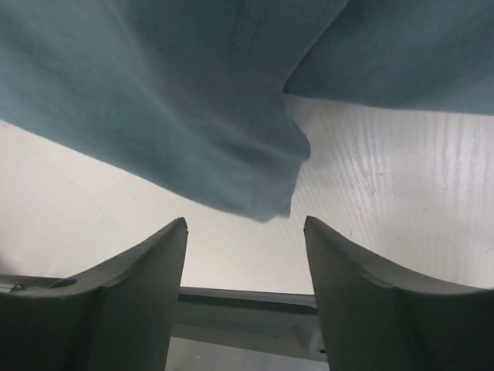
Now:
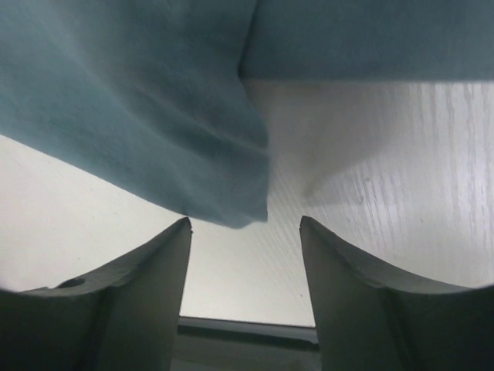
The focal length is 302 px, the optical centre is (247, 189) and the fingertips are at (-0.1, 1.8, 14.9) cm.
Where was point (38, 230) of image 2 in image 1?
[50, 212]
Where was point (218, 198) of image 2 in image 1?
[251, 197]
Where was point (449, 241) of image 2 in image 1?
[446, 226]
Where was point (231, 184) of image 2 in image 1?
[265, 186]
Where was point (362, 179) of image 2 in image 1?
[376, 174]
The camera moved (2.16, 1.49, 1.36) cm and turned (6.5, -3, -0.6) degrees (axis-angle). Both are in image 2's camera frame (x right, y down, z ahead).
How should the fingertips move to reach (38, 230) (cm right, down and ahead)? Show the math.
In image 1: (50, 212)
Lens distortion: small
Without the rotation = (50, 212) rotated by (-6.5, 3, 0.6) degrees = (69, 244)
Disparity in x = 69 - 38 = 31 px
Pixels from centre = 69 - 247 = -178 px
Depth = (focal length * move right - pixels from centre * move ahead) / disparity = (302 * 2.16 - (-178) * 1.36) / 31 = (652.32 - (-242.08)) / 31 = 894.4 / 31 = 28.9 cm
Right of the camera ~ -20.4 cm
Down from the camera ~ 4.0 cm
Offset = (right, down, depth) - fingertips = (-20.4, 4.0, 28.9) - (-0.1, 1.8, 14.9) = (-20.3, 2.2, 14.0) cm
Between the fingers? no
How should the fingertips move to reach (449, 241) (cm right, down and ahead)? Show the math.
In image 1: (446, 226)
Lens distortion: small
Without the rotation = (446, 226) rotated by (-6.5, 3, 0.6) degrees = (474, 266)
Disparity in x = 474 - 449 = 25 px
Pixels from centre = 474 - 247 = 227 px
Depth = (focal length * move right - pixels from centre * move ahead) / disparity = (302 * 2.16 - 227 * 1.36) / 25 = (652.32 - 308.72) / 25 = 343.6 / 25 = 13.7 cm
Right of the camera = (x - centre x) * depth / focal length = (449 - 247) * 13.7 / 302 = 9.2 cm
Down from the camera = (y - centre y) * depth / focal length = (241 - 189) * 13.7 / 302 = 2.4 cm
Offset = (right, down, depth) - fingertips = (9.2, 2.4, 13.7) - (-0.1, 1.8, 14.9) = (9.3, 0.6, -1.2) cm
Between the fingers? no
